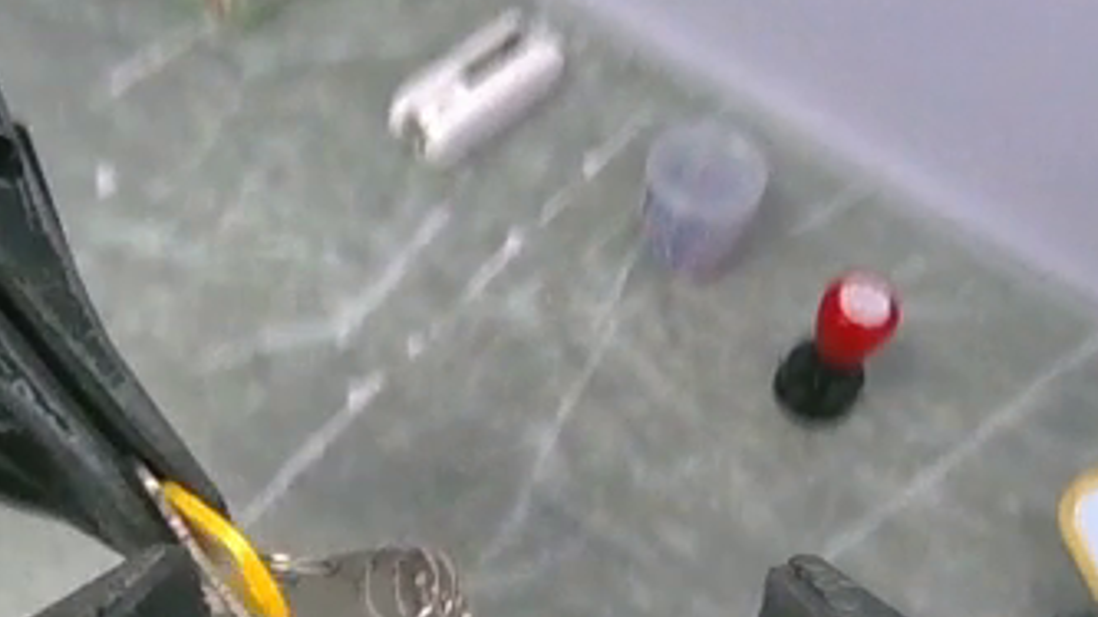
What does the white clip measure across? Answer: 4.7 centimeters
